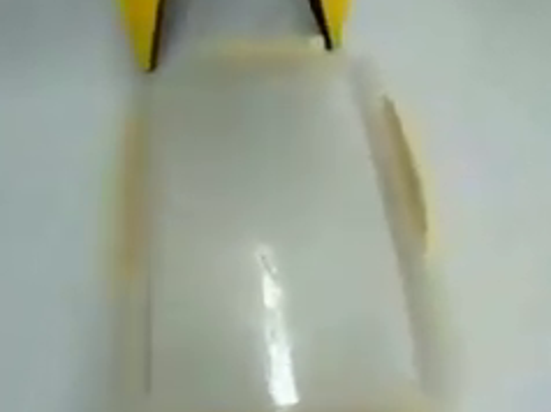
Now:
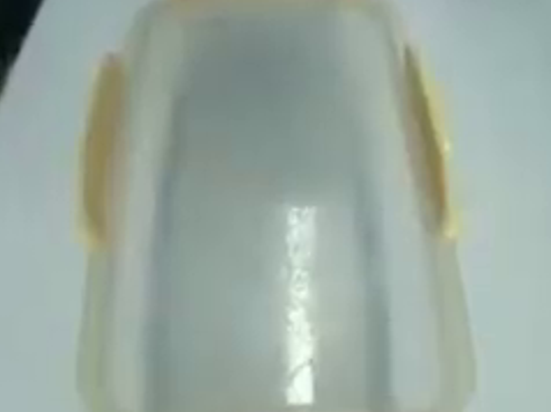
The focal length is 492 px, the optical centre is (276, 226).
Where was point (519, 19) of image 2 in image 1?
[509, 4]
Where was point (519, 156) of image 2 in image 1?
[550, 141]
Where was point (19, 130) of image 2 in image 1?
out of view
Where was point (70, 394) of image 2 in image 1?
out of view
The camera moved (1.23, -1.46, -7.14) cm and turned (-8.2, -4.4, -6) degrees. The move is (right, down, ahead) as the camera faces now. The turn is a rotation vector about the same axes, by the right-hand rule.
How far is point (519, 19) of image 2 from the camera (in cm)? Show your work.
Match in image 1: (509, 4)
Lens distortion: too large to triangulate
Estimated depth ≈ 32.7 cm
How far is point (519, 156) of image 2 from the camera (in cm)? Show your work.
Match in image 1: (550, 141)
Lens distortion: too large to triangulate
Estimated depth ≈ 27.3 cm
